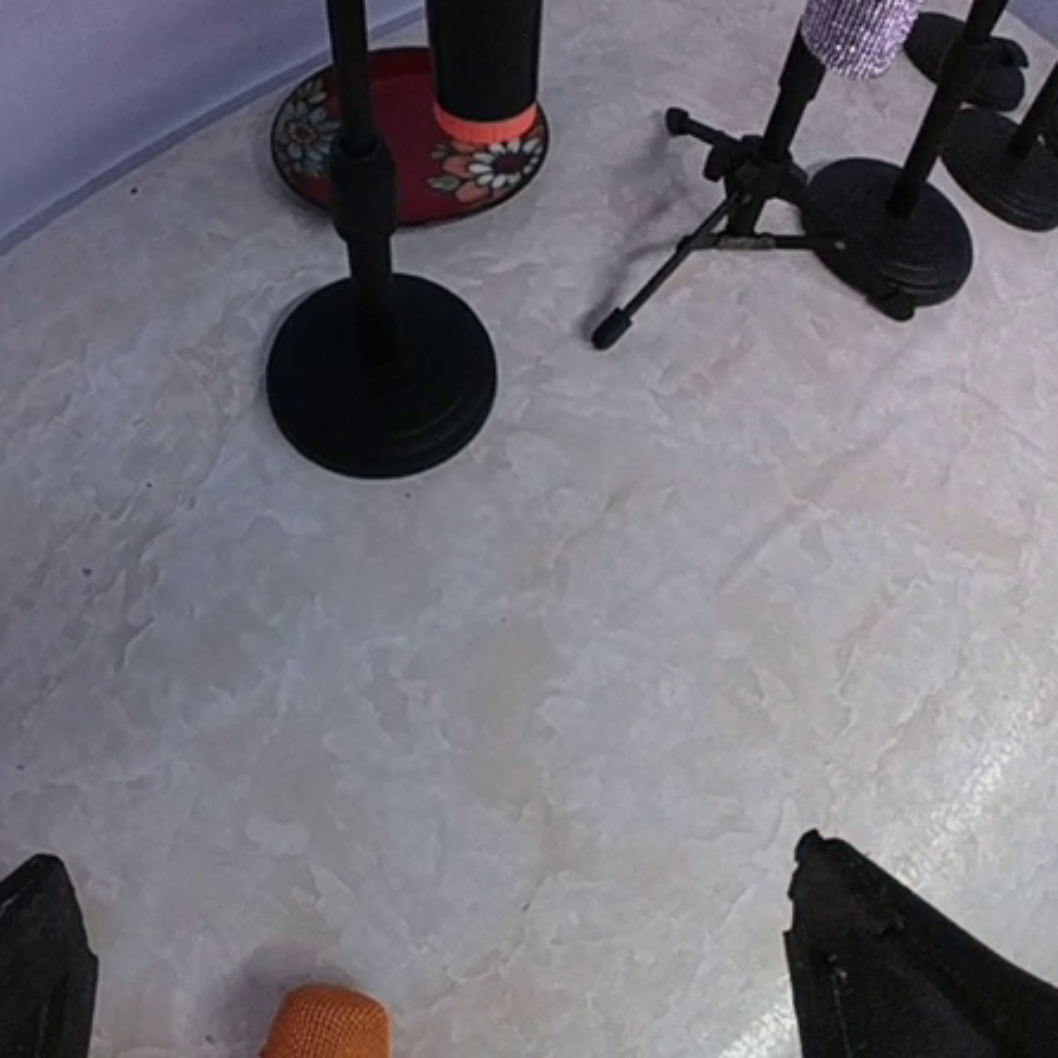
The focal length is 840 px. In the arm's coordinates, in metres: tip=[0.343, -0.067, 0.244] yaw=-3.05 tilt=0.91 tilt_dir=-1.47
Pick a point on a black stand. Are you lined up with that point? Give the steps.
Black stand: pixel (380, 368)
Going straight down, the gripper lands at: (445, 880)
Offset right in the picture ≈ -0.025 m
Offset up in the picture ≈ 0.223 m
Picture right, in the arm's axes = (cos(yaw), sin(yaw)) = (cos(-3.05), sin(-3.05)) = (-0.996, -0.091)
Picture up, in the arm's axes = (-sin(yaw), cos(yaw)) = (0.091, -0.996)
Move = offset right × picture right + offset up × picture up = -0.025 × (-0.996, -0.091) + 0.223 × (0.091, -0.996) = (0.045, -0.220) m
Target = tip + move = (0.343, -0.067) + (0.045, -0.220) = (0.388, -0.287) m
Distance to move = √(0.045² + (-0.220)²) = 0.225 m
Lined up (within 0.02 m)? 0.225 ≥ 0.02, so no
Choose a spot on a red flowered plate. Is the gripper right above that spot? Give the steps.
Red flowered plate: pixel (449, 179)
Going straight down, the gripper lands at: (445, 880)
Offset right in the picture ≈ 0.012 m
Offset up in the picture ≈ 0.357 m
Picture right, in the arm's axes = (cos(yaw), sin(yaw)) = (cos(-3.05), sin(-3.05)) = (-0.996, -0.091)
Picture up, in the arm's axes = (-sin(yaw), cos(yaw)) = (0.091, -0.996)
Move = offset right × picture right + offset up × picture up = 0.012 × (-0.996, -0.091) + 0.357 × (0.091, -0.996) = (0.021, -0.357) m
Target = tip + move = (0.343, -0.067) + (0.021, -0.357) = (0.364, -0.424) m
Distance to move = √(0.021² + (-0.357)²) = 0.358 m
Lined up (within 0.02 m)? 0.358 ≥ 0.02, so no
